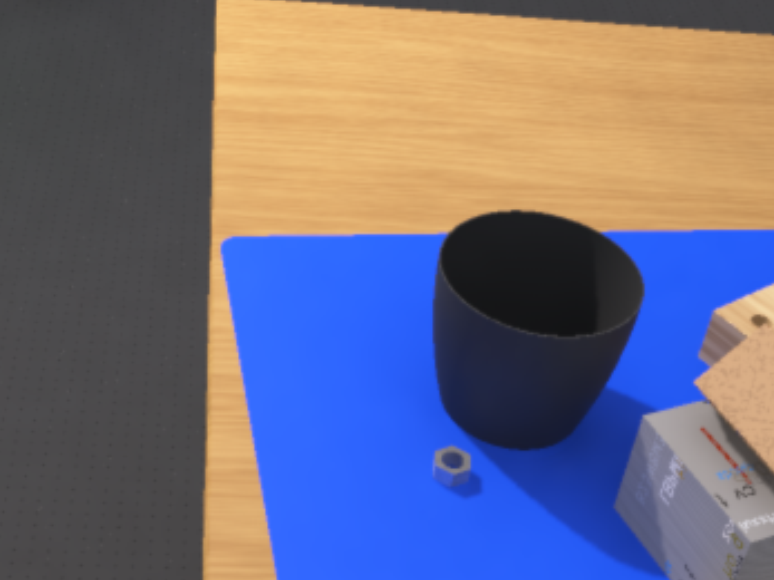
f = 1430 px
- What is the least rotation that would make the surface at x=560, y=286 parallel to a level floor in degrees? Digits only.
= 82
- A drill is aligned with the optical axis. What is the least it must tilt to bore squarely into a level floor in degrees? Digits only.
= 52
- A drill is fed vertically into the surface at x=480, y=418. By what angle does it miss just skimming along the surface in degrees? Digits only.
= 14
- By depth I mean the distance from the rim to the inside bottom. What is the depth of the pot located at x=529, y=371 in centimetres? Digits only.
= 8.8
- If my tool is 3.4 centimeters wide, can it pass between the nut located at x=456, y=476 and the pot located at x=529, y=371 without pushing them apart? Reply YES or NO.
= NO.
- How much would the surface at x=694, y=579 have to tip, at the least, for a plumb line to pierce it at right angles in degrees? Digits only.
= 90
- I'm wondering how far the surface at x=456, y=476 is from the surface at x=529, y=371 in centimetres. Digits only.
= 7.1
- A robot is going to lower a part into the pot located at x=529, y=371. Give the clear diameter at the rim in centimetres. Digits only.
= 11.1
